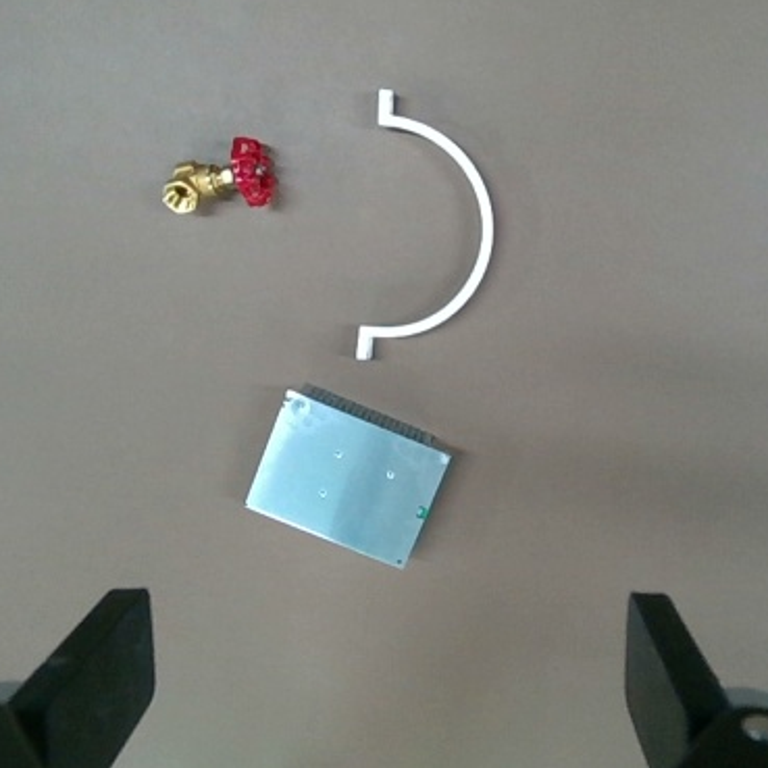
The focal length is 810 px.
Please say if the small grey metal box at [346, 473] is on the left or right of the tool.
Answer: Left, as far as I can tell.
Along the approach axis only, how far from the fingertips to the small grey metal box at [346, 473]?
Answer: Approximately 43.1 centimetres.
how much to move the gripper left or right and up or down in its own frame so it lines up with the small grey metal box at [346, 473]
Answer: Move the gripper 6.0 centimetres to the left and 8.1 centimetres down.
